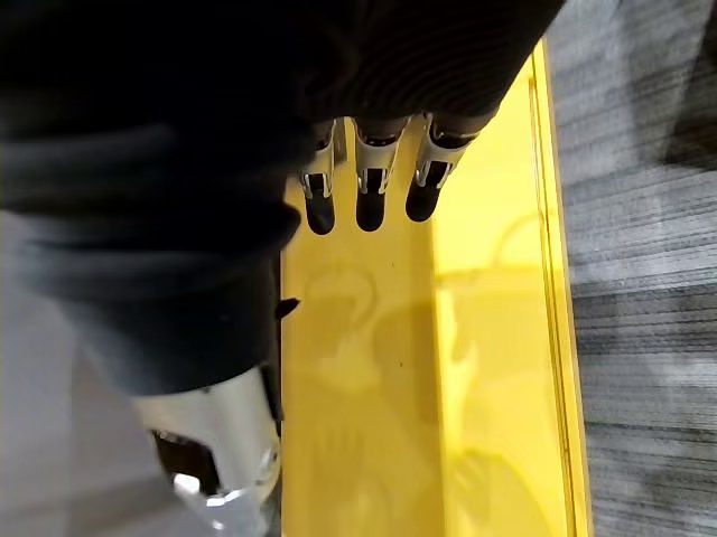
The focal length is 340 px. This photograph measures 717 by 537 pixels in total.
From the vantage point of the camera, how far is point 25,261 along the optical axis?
2.00 inches

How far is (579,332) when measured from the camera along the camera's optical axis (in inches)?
20.73

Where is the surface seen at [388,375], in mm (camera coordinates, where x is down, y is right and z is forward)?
(128, 55, 460)

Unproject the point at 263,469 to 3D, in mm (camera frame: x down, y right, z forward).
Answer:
(46, -20, 83)

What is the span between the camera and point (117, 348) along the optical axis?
5.9 centimetres

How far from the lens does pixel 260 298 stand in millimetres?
65

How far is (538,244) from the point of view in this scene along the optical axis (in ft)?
1.21

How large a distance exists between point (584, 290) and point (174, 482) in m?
0.60

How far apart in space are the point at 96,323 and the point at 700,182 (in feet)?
2.12

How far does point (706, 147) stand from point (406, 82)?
2.001 ft

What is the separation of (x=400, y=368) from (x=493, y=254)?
0.610 feet

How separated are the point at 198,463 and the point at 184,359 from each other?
2.9 centimetres

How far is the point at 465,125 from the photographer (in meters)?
0.09

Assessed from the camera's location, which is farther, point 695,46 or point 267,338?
point 695,46

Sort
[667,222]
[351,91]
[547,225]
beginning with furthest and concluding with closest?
[667,222] → [547,225] → [351,91]

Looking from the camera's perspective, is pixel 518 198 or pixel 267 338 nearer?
pixel 267 338

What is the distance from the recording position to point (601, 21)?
0.52 metres

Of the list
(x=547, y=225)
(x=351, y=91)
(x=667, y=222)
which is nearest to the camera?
(x=351, y=91)

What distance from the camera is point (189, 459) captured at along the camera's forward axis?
0.07 meters

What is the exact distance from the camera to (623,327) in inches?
19.34

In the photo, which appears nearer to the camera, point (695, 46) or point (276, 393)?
point (276, 393)

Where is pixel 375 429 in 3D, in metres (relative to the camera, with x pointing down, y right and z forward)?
(0.203, 0.039, 0.465)

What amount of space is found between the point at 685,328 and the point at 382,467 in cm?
44.5
